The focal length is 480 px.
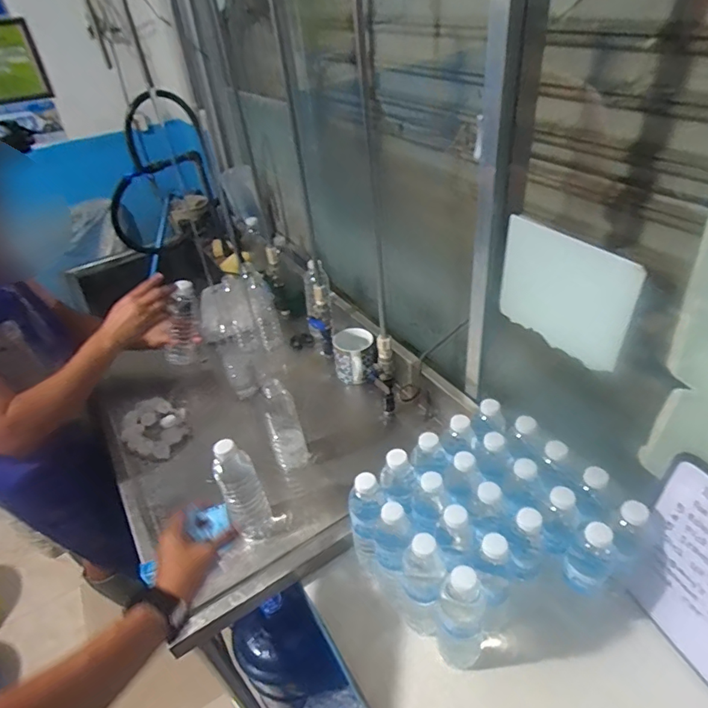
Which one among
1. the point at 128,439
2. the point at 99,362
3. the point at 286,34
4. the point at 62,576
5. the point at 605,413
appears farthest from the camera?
the point at 62,576

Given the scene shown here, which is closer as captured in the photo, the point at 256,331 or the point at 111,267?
the point at 256,331

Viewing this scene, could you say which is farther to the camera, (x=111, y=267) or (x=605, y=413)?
(x=111, y=267)

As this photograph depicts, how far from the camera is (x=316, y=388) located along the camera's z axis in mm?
1175

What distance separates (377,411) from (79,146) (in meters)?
1.195

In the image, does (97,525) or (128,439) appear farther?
(97,525)

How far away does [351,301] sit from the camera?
51.17 inches

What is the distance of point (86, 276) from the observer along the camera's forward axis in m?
1.667

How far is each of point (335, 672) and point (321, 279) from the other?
0.899 metres

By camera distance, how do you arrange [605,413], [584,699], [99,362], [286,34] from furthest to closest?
[286,34] → [99,362] → [605,413] → [584,699]

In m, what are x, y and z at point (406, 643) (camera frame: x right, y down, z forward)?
(0.077, 0.423, 0.704)

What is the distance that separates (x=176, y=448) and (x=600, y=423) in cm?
80.5

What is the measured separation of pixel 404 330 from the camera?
106.2 centimetres

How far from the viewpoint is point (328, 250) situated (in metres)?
1.456

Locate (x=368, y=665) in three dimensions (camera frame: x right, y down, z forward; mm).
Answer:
(21, 447, 693)

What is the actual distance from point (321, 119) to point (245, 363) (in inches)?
29.01

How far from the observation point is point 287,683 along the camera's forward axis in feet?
3.636

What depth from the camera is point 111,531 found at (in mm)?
1231

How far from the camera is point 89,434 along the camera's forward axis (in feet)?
3.747

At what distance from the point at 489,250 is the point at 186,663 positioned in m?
1.421

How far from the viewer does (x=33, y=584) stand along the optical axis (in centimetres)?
165.3

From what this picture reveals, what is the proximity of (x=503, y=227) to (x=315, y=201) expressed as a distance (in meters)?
0.775

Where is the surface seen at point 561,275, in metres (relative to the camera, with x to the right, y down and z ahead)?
(0.278, -0.105, 0.646)
